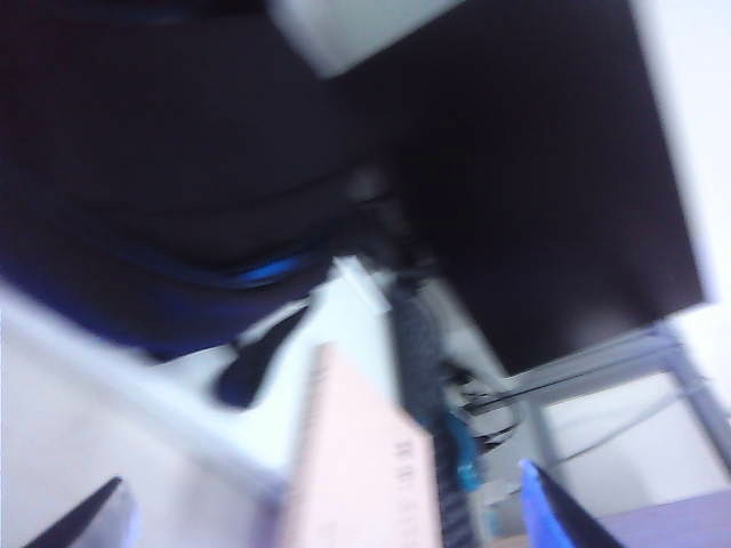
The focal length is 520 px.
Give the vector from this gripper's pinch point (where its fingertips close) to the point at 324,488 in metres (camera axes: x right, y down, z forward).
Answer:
(-0.026, 0.113, 0.273)

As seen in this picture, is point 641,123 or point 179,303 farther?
point 641,123

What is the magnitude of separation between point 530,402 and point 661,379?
0.23 m

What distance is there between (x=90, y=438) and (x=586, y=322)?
647 millimetres

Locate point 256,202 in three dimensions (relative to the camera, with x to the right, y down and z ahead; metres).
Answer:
(-0.069, -0.042, 0.300)

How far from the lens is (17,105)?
0.20 m

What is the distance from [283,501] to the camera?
40.6cm

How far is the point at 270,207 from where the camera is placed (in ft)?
1.01

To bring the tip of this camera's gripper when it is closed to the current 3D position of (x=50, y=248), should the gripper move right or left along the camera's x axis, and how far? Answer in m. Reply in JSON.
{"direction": "left", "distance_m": 0.108}

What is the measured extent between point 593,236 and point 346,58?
374 mm

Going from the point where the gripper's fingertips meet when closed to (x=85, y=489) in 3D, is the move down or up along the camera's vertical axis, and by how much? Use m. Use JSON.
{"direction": "down", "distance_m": 0.078}

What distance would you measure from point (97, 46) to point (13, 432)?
196 millimetres

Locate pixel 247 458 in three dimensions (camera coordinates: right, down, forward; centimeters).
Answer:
(-8.4, 12.1, 34.3)

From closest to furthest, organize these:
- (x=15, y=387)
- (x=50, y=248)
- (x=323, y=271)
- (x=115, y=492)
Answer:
(x=115, y=492)
(x=50, y=248)
(x=15, y=387)
(x=323, y=271)

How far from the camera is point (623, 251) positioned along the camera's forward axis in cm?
66.4

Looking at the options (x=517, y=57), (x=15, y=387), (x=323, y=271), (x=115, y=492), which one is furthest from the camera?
(x=517, y=57)

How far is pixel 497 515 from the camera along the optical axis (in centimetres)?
84.8

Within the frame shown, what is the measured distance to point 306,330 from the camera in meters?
0.46

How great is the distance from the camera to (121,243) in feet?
0.69

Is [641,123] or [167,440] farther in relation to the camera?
[641,123]

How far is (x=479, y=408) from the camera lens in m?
0.96

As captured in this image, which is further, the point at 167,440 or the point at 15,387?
the point at 167,440

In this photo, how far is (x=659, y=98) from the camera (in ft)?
1.78

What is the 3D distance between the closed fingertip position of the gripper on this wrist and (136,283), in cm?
15.1

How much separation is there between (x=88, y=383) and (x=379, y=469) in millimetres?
249

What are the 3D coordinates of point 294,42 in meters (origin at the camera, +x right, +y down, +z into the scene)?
(-0.058, -0.165, 0.370)

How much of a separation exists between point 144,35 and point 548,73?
0.40m
